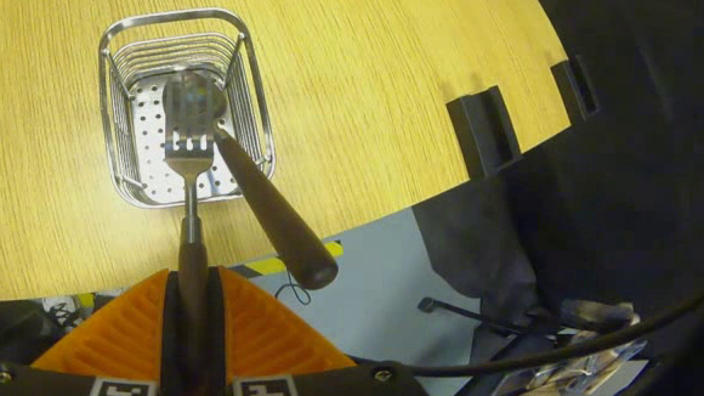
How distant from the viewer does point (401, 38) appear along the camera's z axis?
1.005ft

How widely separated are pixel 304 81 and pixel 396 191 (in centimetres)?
11.7

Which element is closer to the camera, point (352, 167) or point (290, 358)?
point (290, 358)

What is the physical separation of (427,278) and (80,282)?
1173mm

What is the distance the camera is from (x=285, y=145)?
0.876 feet

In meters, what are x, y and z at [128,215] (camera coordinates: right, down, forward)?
(-0.145, 0.019, 0.229)

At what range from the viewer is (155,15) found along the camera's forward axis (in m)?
0.145

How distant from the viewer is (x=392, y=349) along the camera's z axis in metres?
1.244

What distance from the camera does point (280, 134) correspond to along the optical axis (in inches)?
10.46

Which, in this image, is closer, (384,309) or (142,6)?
(142,6)

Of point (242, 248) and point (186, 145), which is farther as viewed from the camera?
point (242, 248)

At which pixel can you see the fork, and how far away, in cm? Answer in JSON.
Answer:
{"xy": [189, 159], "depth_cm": 15.3}

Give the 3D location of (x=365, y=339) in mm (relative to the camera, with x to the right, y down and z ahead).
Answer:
(88, 524, 1202)

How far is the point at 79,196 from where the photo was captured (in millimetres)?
215

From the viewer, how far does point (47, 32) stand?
0.651 feet

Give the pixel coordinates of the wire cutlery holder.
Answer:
[128, 86]

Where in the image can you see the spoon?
(249,177)

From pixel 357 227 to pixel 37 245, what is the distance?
0.996m

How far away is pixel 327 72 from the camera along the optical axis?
27.9 cm

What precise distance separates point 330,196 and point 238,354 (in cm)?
19.0
